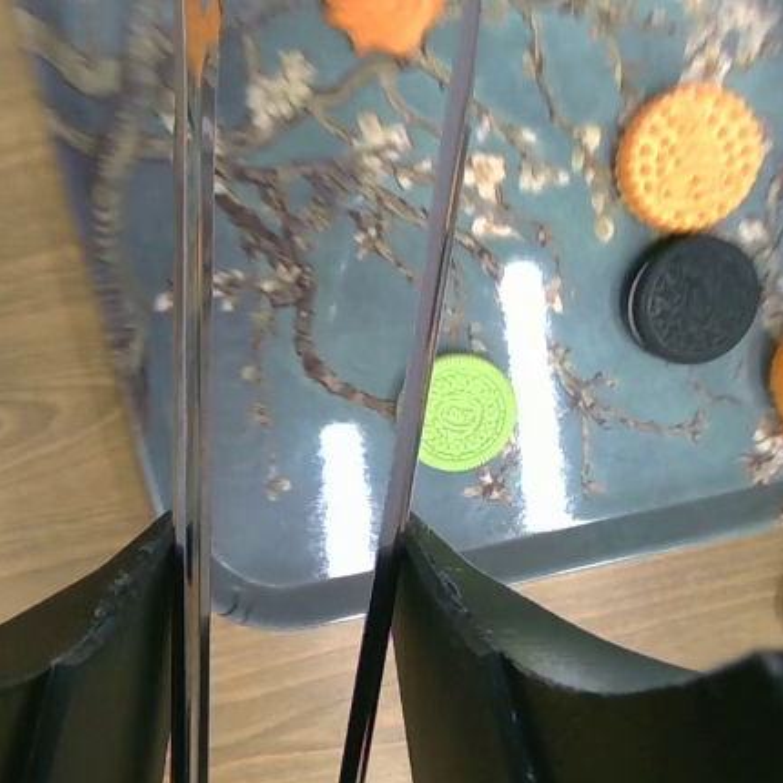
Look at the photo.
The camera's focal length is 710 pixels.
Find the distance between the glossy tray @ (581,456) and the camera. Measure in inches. 10.9
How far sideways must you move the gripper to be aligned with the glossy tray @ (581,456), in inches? 4.5 right
